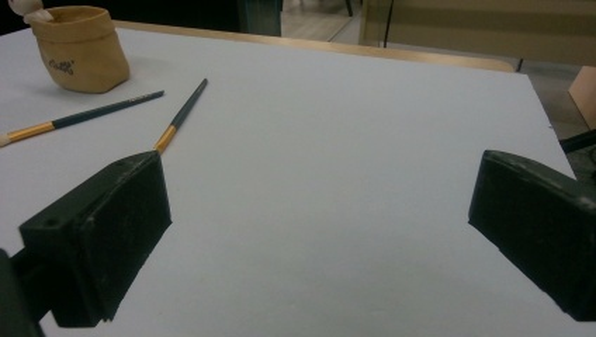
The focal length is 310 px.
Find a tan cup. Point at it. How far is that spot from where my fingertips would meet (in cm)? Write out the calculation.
Where the fingertips would meet: pixel (321, 186), depth ~ 11.2 cm
Tan cup: pixel (86, 63), depth ~ 32.6 cm
Ahead = object depth - fingertip depth = 32.6 - 11.2 = 21.4 cm
Right of the fingertips ~ -23.6 cm
Down from the fingertips ~ -11.9 cm
Straight-line distance = sqrt(ahead**2 + right**2 + down**2) = sqrt(21.4**2 + (-23.6)**2 + (-11.9)**2) = 34.0 cm
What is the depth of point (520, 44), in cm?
131.2
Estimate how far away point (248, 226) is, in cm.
19.9
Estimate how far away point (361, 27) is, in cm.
152.9
